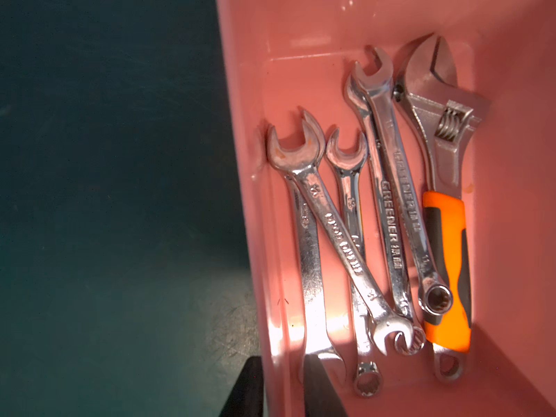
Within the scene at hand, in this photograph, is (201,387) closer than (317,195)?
No

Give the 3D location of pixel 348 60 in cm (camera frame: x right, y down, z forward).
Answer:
(4.1, -7.9, 13.3)

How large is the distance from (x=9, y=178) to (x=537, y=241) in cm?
29.7

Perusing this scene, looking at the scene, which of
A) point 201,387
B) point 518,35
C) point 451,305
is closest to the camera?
point 518,35

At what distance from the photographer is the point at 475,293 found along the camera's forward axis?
15.4 centimetres

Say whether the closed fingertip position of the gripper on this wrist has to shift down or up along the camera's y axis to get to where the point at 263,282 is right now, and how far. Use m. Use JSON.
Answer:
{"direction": "up", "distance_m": 0.029}

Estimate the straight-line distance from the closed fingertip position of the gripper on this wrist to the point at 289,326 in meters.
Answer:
0.057

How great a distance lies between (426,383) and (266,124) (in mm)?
192

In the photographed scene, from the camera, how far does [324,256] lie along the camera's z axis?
14.4 cm

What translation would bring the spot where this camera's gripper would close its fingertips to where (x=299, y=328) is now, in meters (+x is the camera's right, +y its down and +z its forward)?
(0.010, 0.020, 0.055)

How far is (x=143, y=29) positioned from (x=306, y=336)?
19.8cm

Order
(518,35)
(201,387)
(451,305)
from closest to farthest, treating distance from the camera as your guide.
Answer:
(518,35)
(451,305)
(201,387)

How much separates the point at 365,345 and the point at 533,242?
0.353ft

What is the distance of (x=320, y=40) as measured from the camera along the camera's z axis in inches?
4.87

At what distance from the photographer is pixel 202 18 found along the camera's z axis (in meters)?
0.139

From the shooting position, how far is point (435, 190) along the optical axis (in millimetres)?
136

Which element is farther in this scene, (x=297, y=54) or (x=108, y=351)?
(x=108, y=351)

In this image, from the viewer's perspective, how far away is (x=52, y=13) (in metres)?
0.137

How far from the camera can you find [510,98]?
120 mm

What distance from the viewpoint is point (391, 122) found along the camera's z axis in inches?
5.15

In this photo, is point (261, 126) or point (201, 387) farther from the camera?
point (201, 387)

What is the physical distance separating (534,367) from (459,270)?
0.059 m

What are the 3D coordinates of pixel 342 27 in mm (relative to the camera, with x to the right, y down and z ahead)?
(32, -84, 117)

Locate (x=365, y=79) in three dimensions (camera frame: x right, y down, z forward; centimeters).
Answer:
(4.8, -6.6, 12.8)

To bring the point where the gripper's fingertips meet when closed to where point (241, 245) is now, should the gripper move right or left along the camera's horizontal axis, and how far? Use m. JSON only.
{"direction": "left", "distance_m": 0.027}

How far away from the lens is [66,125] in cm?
14.3
